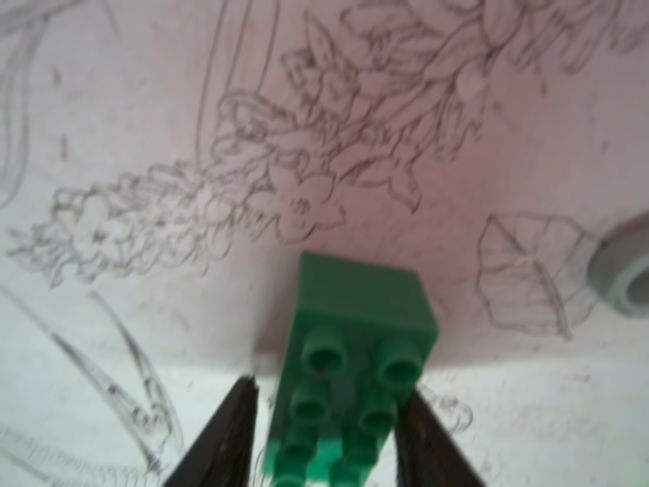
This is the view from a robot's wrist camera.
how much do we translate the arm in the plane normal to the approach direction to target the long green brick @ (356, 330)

right by 0.3 inches; up by 1.4 inches

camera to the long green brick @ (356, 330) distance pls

about 2.7 inches

